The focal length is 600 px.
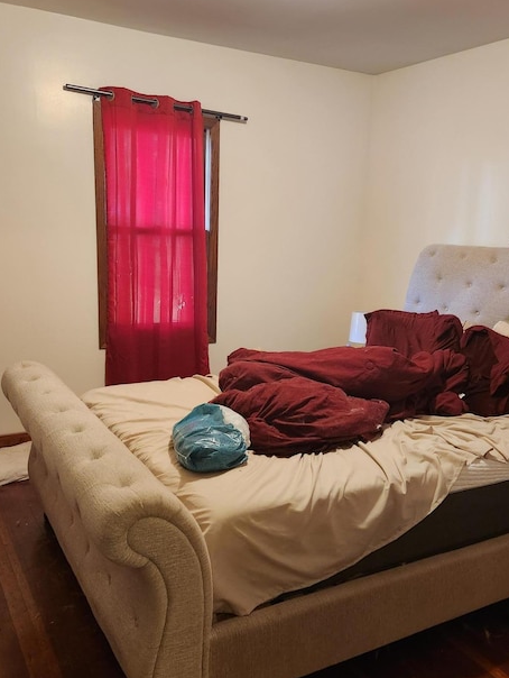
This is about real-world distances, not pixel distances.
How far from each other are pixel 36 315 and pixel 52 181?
760 millimetres

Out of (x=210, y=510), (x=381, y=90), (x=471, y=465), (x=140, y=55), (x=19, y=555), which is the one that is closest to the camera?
(x=210, y=510)

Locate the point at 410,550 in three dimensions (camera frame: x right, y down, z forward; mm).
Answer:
(482, 651, 1802)

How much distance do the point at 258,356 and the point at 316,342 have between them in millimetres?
2047

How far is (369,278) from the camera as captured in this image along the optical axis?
4.57 m

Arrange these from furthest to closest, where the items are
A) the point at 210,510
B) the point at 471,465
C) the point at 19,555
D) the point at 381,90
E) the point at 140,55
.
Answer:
the point at 381,90
the point at 140,55
the point at 19,555
the point at 471,465
the point at 210,510

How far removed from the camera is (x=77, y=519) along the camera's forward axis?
188 centimetres

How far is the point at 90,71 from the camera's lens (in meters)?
3.48

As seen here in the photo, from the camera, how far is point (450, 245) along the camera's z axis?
3618 mm

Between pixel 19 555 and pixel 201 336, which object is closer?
pixel 19 555

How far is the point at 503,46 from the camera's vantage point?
11.3ft

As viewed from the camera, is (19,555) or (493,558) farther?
(19,555)

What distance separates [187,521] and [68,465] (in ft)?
1.36

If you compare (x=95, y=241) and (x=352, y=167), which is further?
(x=352, y=167)

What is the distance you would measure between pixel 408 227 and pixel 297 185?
0.82 meters

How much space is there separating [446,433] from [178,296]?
6.94 feet

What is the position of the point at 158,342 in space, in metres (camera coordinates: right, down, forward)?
(-0.59, 0.03, 3.76)

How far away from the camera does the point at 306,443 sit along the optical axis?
1923 millimetres

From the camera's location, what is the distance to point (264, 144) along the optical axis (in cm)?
408

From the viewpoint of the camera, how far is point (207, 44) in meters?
3.77

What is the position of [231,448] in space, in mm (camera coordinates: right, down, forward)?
(-67, 323, 1759)

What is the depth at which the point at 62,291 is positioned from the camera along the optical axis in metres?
3.58

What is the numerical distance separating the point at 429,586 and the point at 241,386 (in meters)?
0.97
